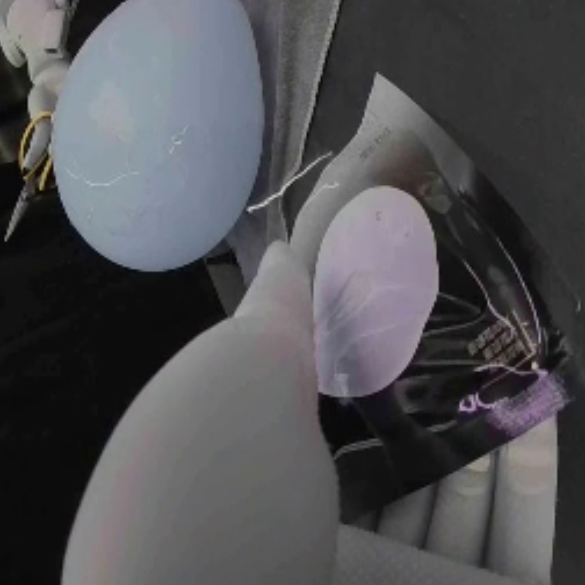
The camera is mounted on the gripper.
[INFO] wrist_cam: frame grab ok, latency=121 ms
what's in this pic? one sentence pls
A hand holds a shiny dark packet or sheet with a pale lavender oval on it, next to a smooth pale blue egg-shaped object.

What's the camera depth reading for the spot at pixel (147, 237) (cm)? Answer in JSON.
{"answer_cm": 22.2}

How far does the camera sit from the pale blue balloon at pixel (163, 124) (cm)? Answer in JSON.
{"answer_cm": 19.1}

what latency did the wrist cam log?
The wrist cam logged a latency of 121 ms.

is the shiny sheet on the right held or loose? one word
Held

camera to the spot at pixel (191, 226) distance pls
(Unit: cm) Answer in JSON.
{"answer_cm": 22.8}

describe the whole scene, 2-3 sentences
A large pale grey rounded shape, possibly a thumb, fills the lower left, with more fingers visible at the lower right around a shiny dark sheet. A lavender oval sits over the sheet and a bigger pale blue egg shape is at the upper left. The background is mostly black and dark grey, with a whitish pointed item and yellow loops in the top left corner.

